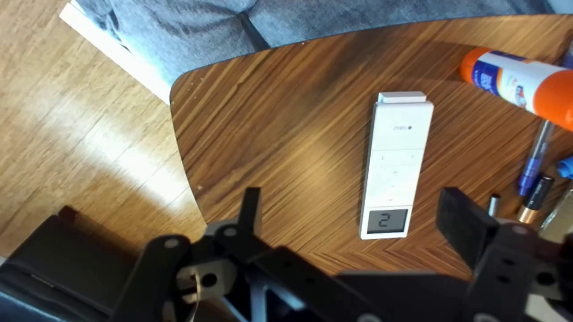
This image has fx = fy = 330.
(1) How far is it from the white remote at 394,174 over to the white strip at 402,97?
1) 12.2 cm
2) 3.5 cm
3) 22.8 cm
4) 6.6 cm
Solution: 4)
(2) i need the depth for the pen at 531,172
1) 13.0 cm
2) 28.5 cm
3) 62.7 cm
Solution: 2)
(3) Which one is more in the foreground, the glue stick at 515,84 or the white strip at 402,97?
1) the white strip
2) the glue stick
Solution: 2)
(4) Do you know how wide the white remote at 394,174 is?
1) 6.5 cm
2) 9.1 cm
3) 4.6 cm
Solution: 3)
